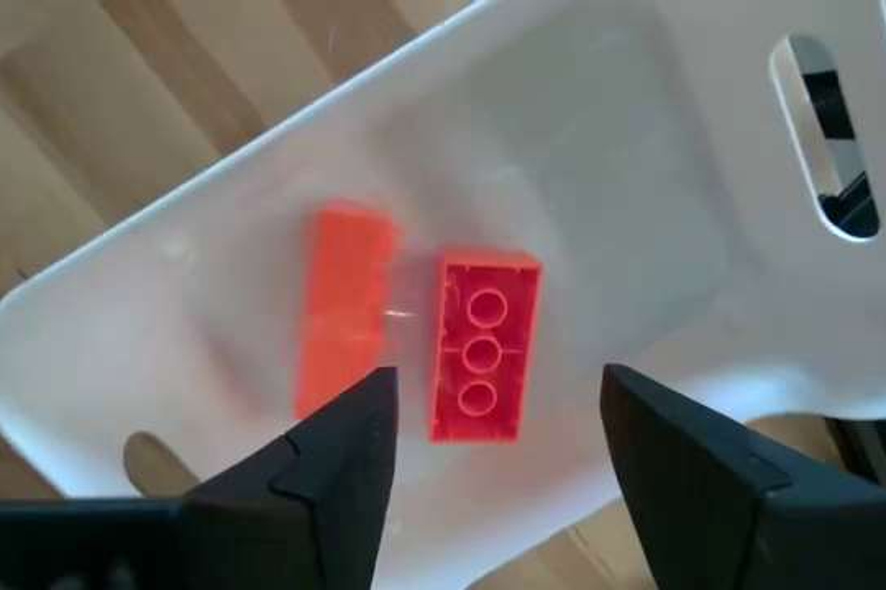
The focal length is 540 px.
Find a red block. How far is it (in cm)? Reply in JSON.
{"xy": [486, 346], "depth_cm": 17.8}
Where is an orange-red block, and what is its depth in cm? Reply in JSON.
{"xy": [343, 312], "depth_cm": 16.3}
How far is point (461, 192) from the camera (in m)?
0.183
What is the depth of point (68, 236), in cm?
17.3
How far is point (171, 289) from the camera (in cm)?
18.0
